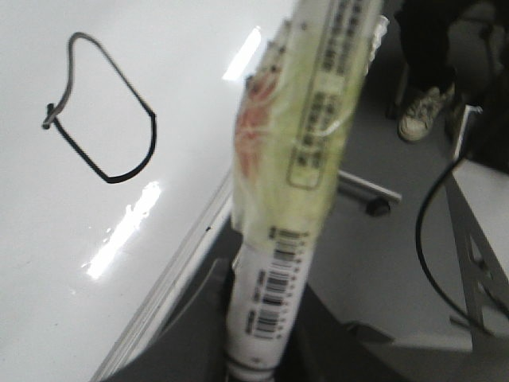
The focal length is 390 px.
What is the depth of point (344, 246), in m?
1.240
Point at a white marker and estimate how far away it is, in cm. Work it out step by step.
Position in the image: (270, 278)
Edges: (235, 171), (332, 198)
Span in pixels = √((332 - 235)² + (198 - 171)²) = 101 px
Actual span ≈ 2.0 cm
Distance = focal length × actual span / span in pixels = 390 × 2.0 / 101 = 7.7 cm
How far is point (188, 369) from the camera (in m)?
0.062
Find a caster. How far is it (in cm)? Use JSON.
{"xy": [375, 208], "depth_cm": 131.3}
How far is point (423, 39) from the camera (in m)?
1.274
